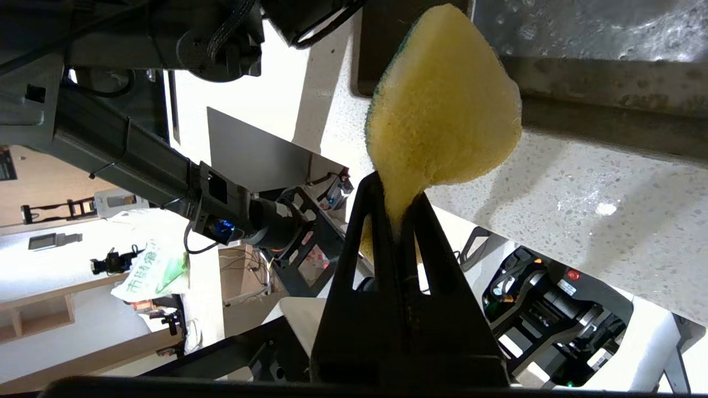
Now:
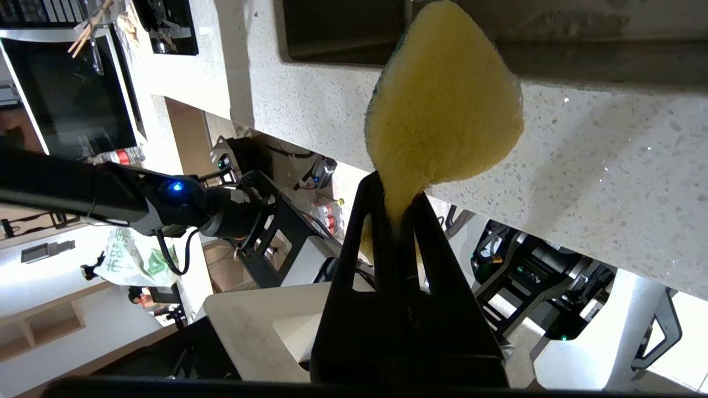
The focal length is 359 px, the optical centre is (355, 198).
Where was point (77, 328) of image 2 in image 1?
[66, 322]
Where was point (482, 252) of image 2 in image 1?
[494, 290]
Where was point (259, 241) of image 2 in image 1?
[295, 254]
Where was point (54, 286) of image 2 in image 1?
[55, 276]
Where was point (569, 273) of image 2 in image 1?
[580, 320]
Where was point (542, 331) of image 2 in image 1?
[546, 377]
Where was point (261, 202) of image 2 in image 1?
[302, 217]
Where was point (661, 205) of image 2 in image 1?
out of view
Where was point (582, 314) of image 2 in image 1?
[589, 362]
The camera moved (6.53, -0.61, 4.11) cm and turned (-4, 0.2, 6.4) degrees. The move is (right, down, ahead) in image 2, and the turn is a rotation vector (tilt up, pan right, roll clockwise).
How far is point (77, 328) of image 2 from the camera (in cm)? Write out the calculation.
Match in image 1: (66, 322)
Lens distortion: small
With the camera's turn undone = (66, 322) rotated by (4, -0.2, -6.4) degrees = (85, 325)
Disparity in x = 85 − 77 = 8 px, too small to triangulate
Depth by eye ≈ 441.2 cm
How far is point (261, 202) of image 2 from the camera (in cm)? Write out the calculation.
Match in image 1: (302, 217)
Lens distortion: small
With the camera's turn undone = (302, 217) rotated by (4, -0.2, -6.4) degrees = (302, 198)
Disparity in x = 302 − 261 = 41 px
Pixels from centre = 302 − 355 = -53 px
Depth = (focal length × move right − pixels from centre × move ahead) ÷ disparity = (359 × 6.53 − (-53) × 4.11) ÷ 41 = (2344.27 − (-217.83)) ÷ 41 = 2562.1 ÷ 41 = 62.5 cm
